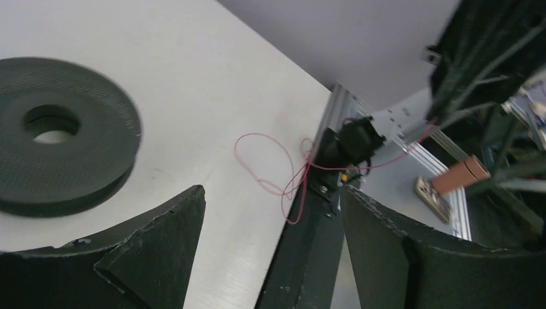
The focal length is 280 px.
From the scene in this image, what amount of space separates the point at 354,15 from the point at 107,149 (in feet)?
2.115

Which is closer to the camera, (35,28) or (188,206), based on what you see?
(188,206)

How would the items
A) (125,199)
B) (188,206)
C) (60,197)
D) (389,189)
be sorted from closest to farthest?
(188,206) → (60,197) → (125,199) → (389,189)

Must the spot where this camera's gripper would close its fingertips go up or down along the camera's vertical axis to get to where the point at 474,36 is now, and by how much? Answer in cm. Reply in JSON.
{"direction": "up", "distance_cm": 10.1}

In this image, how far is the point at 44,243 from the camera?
1.072 feet

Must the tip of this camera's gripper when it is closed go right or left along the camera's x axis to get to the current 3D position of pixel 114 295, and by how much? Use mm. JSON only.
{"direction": "left", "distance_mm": 37}

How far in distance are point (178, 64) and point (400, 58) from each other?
0.575 m

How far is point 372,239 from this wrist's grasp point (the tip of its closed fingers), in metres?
0.061

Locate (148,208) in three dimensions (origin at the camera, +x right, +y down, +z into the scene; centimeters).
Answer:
(-18.8, 7.4, 40.7)

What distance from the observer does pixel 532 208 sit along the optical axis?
2.883 meters

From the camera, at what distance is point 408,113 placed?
20.47 inches

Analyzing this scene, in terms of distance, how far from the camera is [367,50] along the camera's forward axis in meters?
0.762

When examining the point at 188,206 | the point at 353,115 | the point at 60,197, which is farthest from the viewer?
the point at 353,115

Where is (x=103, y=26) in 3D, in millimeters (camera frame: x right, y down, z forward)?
(-320, -241, 509)

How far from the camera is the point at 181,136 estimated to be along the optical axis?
19.27 inches

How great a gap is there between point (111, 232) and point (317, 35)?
2.584 feet

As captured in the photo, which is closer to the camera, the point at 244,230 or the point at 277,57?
the point at 244,230

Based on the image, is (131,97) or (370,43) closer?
(131,97)

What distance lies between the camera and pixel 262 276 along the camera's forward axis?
449 millimetres

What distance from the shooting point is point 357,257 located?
0.119 metres

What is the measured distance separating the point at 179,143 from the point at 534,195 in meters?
3.663

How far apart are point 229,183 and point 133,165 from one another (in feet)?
0.514

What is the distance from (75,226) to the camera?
350 millimetres

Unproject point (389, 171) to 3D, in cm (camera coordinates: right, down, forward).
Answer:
(31.6, 3.9, 78.0)

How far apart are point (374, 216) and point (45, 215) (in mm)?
401

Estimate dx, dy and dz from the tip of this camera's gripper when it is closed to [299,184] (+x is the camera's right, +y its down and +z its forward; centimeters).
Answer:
(4.9, 3.7, 43.5)

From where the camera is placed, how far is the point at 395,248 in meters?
0.081
